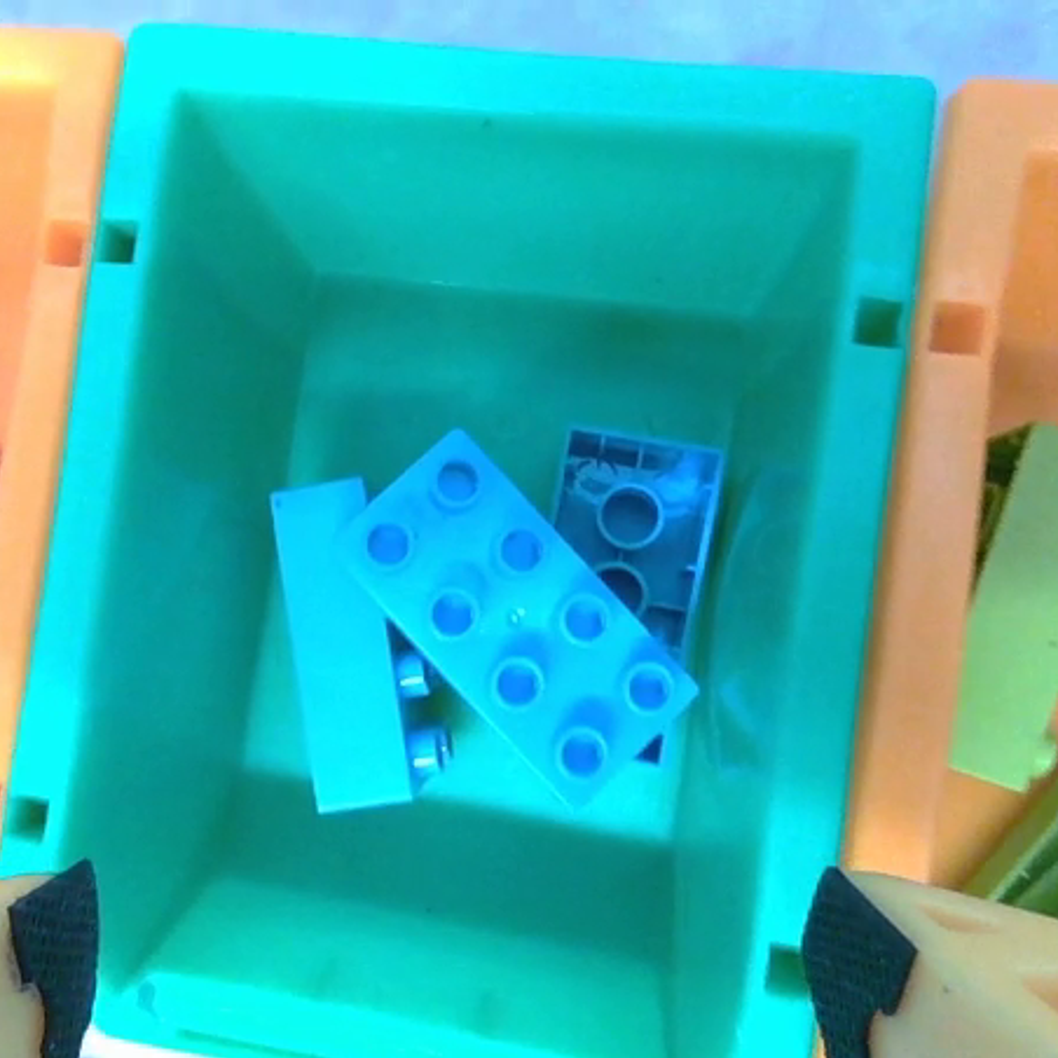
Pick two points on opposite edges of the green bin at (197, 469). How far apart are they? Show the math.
Real span ~ 11.9 cm
Opposite edges: (54, 536), (869, 615)
Span in the image = sqrt((869 - 54)**2 + (615 - 536)**2) = 819 px
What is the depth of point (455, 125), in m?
0.14
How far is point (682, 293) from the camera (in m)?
0.19
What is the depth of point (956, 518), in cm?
12.1
